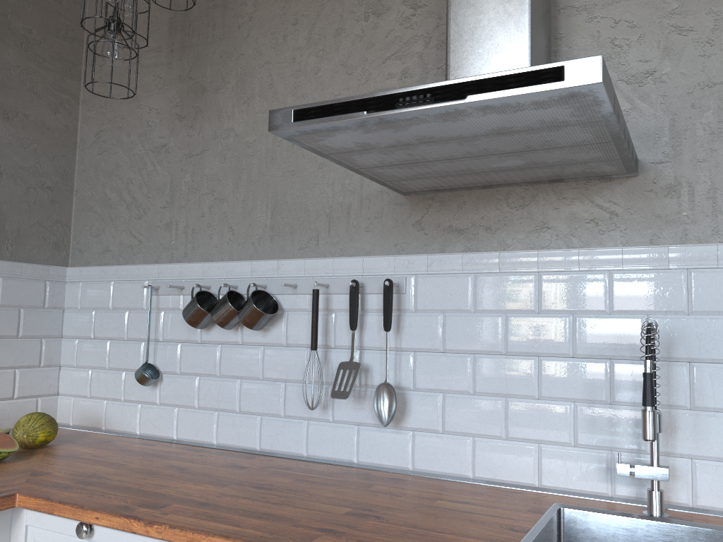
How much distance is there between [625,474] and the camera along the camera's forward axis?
153 centimetres

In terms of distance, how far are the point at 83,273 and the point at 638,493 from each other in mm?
2234

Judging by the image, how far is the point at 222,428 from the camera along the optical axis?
2.21m

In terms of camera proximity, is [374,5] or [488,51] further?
[374,5]

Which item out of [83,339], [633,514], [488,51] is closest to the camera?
[633,514]

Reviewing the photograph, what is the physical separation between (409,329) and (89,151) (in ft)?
5.70

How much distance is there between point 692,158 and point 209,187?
5.49ft

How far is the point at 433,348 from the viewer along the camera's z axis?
189 cm

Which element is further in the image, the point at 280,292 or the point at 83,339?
the point at 83,339

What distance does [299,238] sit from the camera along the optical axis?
86.5 inches

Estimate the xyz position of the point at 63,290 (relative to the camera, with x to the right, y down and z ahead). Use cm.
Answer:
(-137, 8, 264)

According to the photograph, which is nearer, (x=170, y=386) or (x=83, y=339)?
(x=170, y=386)

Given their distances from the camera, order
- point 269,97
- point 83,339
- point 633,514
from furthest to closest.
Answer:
1. point 83,339
2. point 269,97
3. point 633,514

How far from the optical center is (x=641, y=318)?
164 cm

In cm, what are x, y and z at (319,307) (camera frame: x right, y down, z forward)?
(-23, 12, 208)

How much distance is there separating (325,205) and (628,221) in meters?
0.99

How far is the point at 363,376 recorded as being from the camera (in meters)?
1.99

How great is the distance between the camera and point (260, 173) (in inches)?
90.6

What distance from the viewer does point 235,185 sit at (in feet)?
7.71

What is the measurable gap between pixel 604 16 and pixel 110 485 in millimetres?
1883

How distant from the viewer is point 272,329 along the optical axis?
2.16 m

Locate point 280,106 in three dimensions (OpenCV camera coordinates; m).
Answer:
(-0.39, -0.60, 2.29)

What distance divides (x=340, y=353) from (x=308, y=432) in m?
0.29
